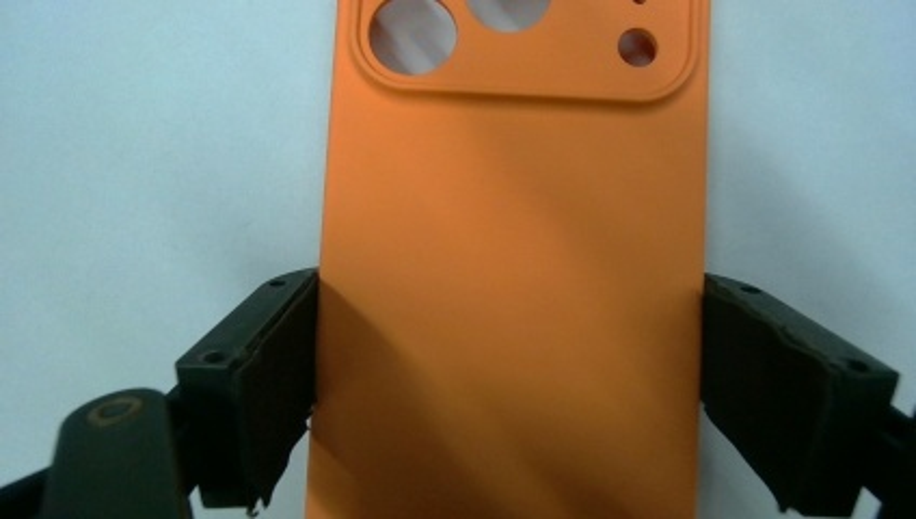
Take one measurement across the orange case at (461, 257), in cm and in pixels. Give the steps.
Actual span ≈ 6.7 cm
Edges: (323, 255), (703, 263)
Apparent span = √((703 − 323)² + (263 − 255)²) = 380 px
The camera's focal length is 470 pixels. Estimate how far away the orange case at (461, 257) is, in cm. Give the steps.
Distance = focal length × actual span / apparent span = 470 × 6.7 / 380 = 8.3 cm
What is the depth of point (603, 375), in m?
0.080
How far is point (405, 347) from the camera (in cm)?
8.1
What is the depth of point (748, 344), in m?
0.070
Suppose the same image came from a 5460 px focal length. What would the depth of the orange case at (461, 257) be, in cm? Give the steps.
Distance = focal length × actual span / apparent span = 5460 × 6.7 / 380 = 96.3 cm
